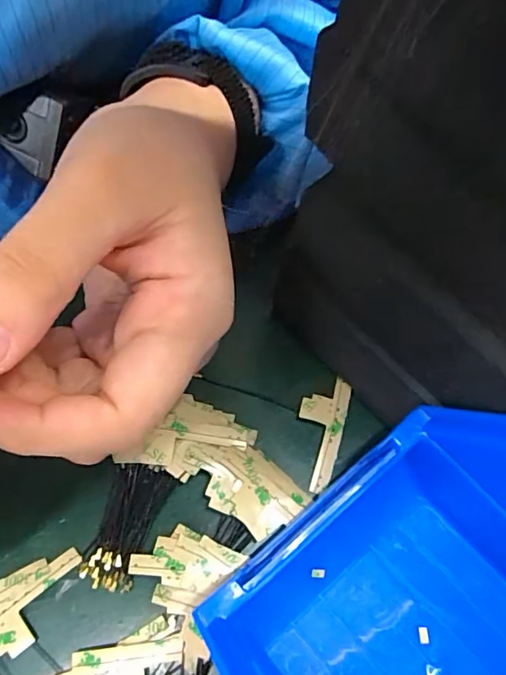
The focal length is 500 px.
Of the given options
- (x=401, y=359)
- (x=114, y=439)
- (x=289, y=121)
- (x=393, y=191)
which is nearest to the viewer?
(x=114, y=439)

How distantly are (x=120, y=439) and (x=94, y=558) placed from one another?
0.079m

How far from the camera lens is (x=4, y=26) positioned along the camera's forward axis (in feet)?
0.550

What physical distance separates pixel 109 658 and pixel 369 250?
6.58 inches

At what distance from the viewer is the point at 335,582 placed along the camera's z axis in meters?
0.178

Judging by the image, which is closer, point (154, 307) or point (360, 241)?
point (154, 307)

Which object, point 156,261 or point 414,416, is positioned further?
point 414,416

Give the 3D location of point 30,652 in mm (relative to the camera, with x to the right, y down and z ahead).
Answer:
(-79, 112, 160)

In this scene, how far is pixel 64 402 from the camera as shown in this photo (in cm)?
12.2

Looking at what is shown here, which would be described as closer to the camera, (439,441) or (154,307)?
(154,307)

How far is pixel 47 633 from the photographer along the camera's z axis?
0.164 meters

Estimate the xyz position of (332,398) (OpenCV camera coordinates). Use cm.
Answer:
(3.3, 2.7, 21.2)

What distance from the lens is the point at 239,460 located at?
19.3 centimetres

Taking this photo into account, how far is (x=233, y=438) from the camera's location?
0.646 ft

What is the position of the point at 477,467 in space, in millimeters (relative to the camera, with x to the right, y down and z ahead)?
(71, 43, 161)

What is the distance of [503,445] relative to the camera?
0.151m

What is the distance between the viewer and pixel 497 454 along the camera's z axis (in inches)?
6.04

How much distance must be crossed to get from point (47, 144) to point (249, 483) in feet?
0.506

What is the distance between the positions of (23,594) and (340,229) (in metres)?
0.175

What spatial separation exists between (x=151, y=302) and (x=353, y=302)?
0.279 feet

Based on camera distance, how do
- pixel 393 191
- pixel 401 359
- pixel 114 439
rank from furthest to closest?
pixel 401 359 → pixel 393 191 → pixel 114 439

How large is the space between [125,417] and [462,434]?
0.107 m

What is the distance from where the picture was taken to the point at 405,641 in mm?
172
